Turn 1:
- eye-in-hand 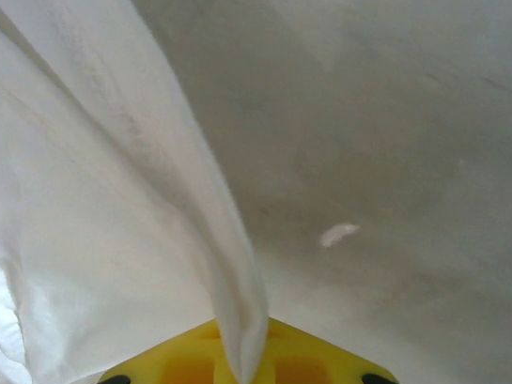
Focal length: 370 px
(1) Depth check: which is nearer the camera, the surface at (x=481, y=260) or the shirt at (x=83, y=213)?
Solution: the surface at (x=481, y=260)
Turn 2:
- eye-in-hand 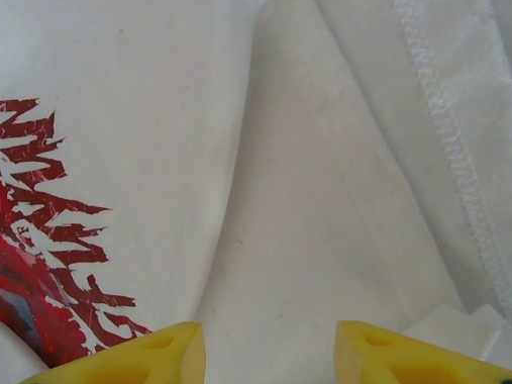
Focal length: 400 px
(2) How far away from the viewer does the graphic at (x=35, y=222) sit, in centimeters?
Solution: roughly 23.3 cm
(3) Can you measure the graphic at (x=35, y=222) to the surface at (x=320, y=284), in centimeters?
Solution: roughly 17.4 cm
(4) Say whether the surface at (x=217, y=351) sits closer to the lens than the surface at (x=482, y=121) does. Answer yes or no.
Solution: no
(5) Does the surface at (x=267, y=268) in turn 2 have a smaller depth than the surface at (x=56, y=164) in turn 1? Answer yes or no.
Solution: no
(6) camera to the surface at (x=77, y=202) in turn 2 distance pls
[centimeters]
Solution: roughly 21.0 cm
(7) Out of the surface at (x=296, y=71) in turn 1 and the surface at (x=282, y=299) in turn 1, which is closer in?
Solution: the surface at (x=296, y=71) in turn 1
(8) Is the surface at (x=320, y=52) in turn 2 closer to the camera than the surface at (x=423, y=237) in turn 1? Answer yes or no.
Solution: no
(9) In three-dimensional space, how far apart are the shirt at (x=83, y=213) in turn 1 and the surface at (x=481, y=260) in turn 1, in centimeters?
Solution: roughly 12.4 cm
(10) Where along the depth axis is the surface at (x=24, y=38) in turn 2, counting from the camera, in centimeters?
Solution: roughly 19.5 cm
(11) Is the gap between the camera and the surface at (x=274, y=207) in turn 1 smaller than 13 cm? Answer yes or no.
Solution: yes
